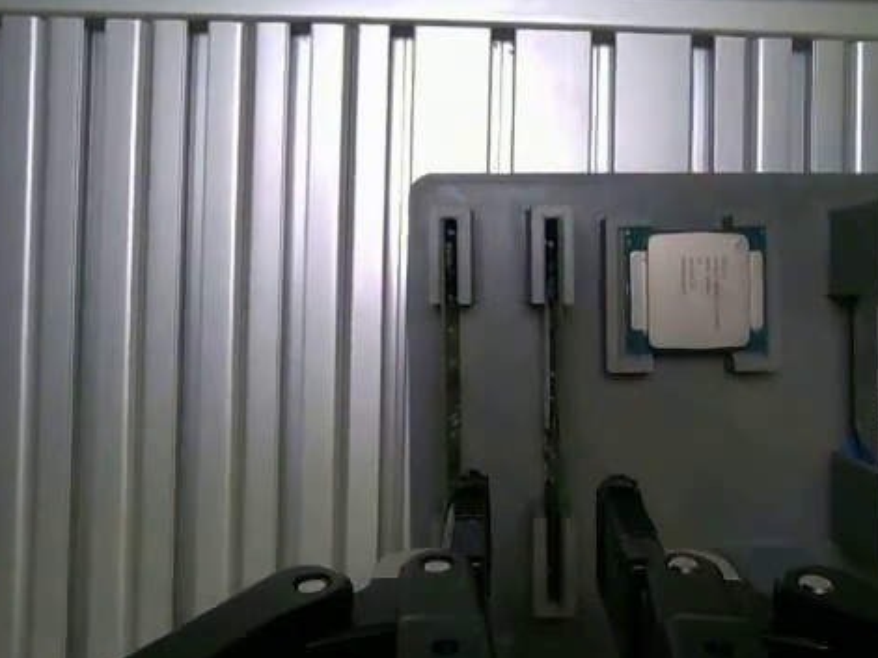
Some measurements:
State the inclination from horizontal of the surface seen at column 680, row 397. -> ~1°
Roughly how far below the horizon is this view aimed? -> ~87°
